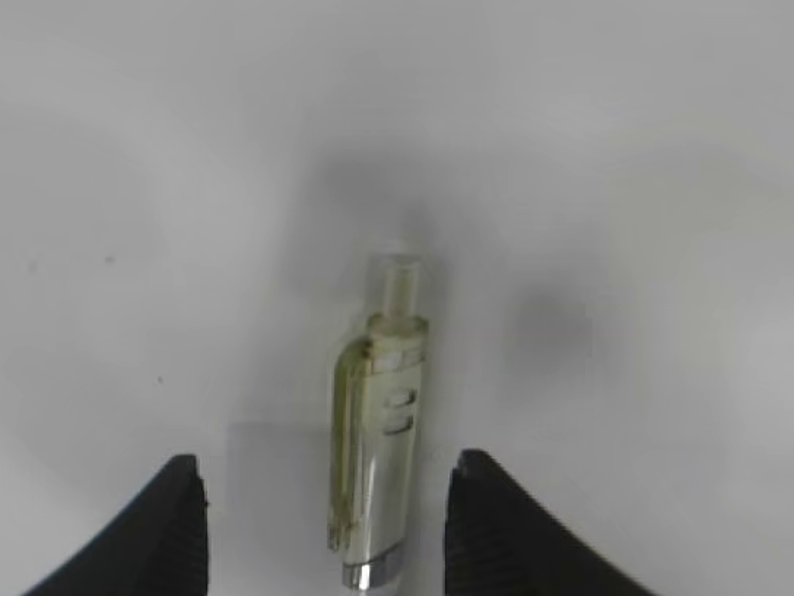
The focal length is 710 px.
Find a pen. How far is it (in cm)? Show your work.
Position in the image: (377, 376)
Edge pixels: (332, 474), (409, 481)
Size in pixels = √((409 - 332)² + (481 - 474)²) = 77 px
Actual size ≈ 1.4 cm
Depth = focal length × actual size / size in pixels = 710 × 1.4 / 77 = 12.9 cm
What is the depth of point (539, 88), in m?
0.114
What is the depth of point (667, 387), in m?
0.129
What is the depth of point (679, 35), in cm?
11.1
